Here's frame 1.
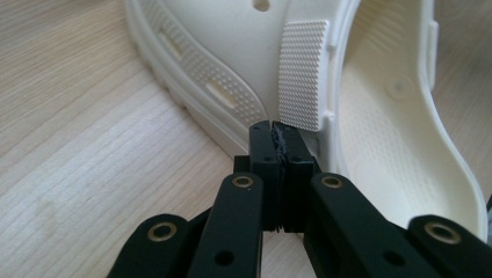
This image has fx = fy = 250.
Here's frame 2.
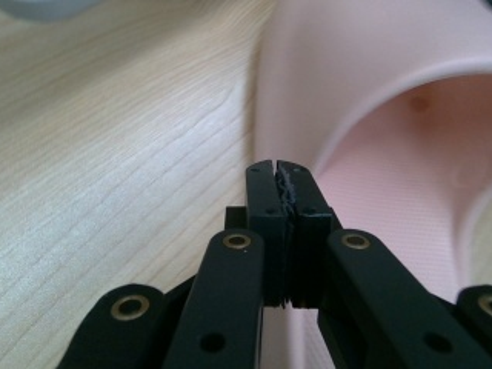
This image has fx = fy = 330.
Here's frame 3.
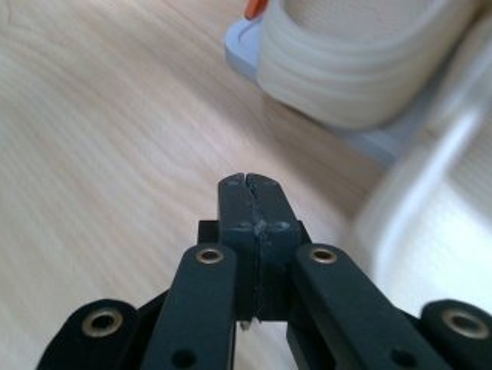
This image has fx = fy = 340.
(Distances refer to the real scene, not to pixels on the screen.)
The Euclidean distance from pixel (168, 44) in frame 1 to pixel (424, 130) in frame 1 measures five inches.
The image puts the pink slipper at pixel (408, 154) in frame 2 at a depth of seven inches.
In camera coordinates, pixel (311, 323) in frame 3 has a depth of three inches.
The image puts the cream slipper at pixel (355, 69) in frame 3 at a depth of six inches.
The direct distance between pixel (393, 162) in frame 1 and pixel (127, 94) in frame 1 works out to six inches.
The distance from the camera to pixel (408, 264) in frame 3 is six inches.
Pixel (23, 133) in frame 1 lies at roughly five inches from the camera.
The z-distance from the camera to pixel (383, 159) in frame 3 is seven inches.
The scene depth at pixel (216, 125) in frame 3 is eight inches.
